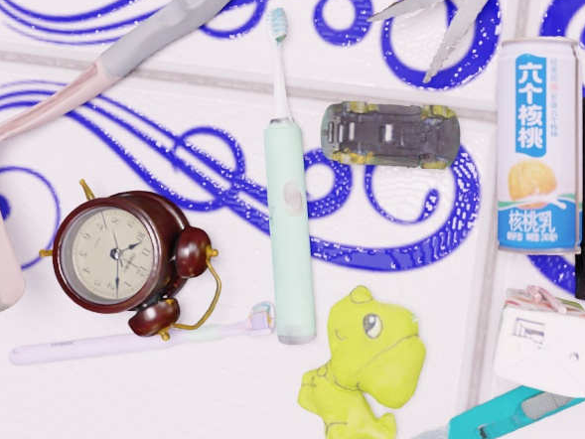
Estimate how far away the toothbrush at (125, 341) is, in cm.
62.0
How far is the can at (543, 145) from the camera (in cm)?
57.9
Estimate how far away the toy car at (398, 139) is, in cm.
59.7
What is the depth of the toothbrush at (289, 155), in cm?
60.9
